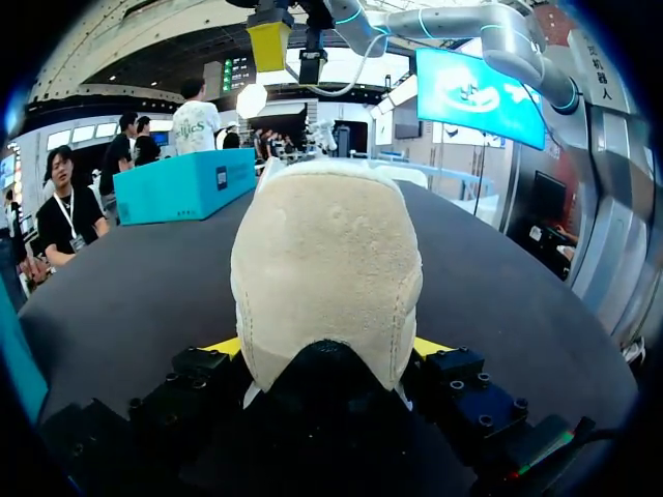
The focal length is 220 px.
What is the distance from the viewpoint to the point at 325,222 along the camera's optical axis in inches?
2.64

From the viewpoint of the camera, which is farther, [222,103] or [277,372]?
[222,103]

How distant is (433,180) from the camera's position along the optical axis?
7.941 feet

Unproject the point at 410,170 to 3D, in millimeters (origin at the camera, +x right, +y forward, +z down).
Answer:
(639, 1558, -655)

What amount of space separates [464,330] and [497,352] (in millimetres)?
38

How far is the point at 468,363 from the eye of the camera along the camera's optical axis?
0.064 m

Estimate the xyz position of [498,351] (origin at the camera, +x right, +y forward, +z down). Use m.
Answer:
(0.139, 0.126, 0.080)

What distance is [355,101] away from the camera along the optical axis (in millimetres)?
5488

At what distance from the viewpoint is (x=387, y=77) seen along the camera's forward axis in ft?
14.532

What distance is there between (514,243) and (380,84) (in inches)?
260.11

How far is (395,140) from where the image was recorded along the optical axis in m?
5.690

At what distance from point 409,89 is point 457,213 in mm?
5751

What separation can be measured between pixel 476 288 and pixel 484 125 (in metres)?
1.576

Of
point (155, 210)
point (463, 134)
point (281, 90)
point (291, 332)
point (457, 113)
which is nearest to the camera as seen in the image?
point (291, 332)

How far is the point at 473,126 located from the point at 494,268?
58.45 inches

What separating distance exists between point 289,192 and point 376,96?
724.1 centimetres

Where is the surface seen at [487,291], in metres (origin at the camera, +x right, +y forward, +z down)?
(0.180, 0.201, 0.043)

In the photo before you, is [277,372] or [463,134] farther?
[463,134]

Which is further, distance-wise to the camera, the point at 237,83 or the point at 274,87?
the point at 274,87

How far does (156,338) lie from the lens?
0.426ft

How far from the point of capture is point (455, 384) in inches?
2.22

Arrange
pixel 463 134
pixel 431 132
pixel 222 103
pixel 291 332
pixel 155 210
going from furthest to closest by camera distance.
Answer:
pixel 222 103 → pixel 431 132 → pixel 463 134 → pixel 155 210 → pixel 291 332

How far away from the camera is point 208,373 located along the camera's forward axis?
6.1 cm
